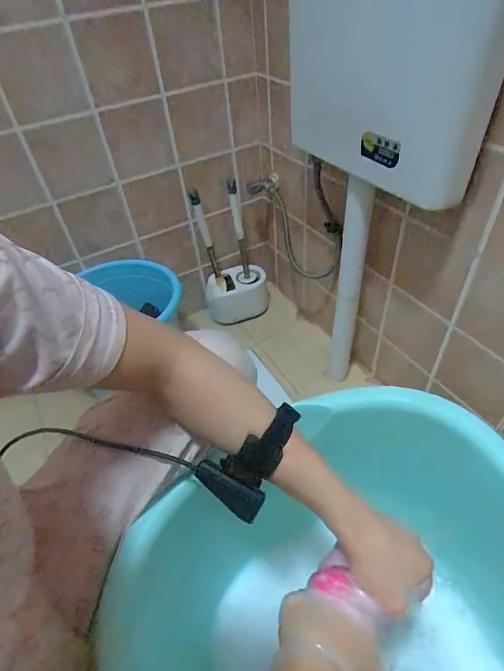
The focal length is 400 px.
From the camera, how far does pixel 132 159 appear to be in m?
0.994

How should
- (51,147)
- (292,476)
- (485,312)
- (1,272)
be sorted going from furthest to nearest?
(51,147) > (485,312) > (292,476) > (1,272)

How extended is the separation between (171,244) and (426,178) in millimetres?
721

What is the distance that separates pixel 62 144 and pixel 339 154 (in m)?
0.593

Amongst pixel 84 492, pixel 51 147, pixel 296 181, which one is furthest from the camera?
pixel 296 181

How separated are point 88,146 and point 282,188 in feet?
1.520

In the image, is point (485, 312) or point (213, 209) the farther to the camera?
point (213, 209)

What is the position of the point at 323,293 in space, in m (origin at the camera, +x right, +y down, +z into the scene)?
(0.198, -0.117, 1.102)

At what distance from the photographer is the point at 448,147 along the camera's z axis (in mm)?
559

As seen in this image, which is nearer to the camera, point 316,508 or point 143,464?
point 316,508

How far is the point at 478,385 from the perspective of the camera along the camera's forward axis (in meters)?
0.712

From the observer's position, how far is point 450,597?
574 millimetres

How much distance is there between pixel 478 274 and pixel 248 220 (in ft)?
2.400

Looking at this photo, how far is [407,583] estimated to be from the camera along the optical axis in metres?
0.344

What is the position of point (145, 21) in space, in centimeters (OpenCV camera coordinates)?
(-21.3, -62.8, 79.7)

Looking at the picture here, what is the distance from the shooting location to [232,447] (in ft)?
1.184

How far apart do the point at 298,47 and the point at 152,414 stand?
452 millimetres

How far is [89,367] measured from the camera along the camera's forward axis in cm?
28.9

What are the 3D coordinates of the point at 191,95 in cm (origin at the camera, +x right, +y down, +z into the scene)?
(-13.8, -55.0, 91.5)

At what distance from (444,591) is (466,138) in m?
0.637

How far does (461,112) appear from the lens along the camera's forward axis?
1.567 feet

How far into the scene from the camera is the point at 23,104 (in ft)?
2.673
